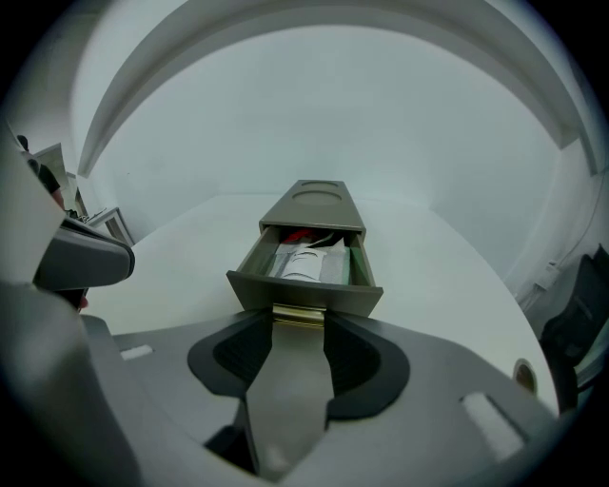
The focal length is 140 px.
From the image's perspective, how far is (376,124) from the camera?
31.0cm

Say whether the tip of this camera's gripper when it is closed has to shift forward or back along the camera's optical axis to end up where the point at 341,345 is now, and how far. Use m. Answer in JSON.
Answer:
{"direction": "back", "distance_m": 0.027}

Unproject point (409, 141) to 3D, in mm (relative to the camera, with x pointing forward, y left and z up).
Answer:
(308, -311, 287)

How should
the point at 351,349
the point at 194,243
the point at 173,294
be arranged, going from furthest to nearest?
the point at 194,243
the point at 173,294
the point at 351,349

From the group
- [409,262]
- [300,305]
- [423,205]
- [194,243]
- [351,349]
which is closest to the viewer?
[351,349]

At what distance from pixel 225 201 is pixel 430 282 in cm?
56.8

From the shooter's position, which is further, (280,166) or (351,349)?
(280,166)

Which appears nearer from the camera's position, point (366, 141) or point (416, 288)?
point (416, 288)

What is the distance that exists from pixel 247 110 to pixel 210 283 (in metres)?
0.50

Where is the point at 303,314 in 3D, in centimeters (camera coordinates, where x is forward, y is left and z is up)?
(10.9, -0.1, -6.0)

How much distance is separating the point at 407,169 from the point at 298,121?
1.178 feet

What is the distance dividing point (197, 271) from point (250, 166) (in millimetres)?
404

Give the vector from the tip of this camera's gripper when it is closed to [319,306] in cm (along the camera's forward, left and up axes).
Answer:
(0.3, -2.1, -0.1)

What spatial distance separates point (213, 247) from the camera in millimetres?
235

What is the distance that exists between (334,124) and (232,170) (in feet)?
1.25

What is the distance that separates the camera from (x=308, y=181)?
311 mm

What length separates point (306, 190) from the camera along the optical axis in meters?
0.24

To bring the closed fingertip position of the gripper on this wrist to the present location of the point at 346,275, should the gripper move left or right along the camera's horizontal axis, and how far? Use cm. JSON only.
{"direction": "right", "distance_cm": 4.9}

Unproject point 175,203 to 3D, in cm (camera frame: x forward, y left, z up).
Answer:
(61.3, 68.2, 20.1)

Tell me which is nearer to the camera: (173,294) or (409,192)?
(173,294)

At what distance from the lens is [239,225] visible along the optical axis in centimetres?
29.7

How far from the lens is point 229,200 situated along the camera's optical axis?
0.45m

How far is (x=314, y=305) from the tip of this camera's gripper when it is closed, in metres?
0.02

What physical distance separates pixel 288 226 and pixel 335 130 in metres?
0.36

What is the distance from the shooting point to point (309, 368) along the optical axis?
0.10m

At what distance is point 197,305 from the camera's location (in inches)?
5.58

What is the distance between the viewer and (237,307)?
5.72 inches
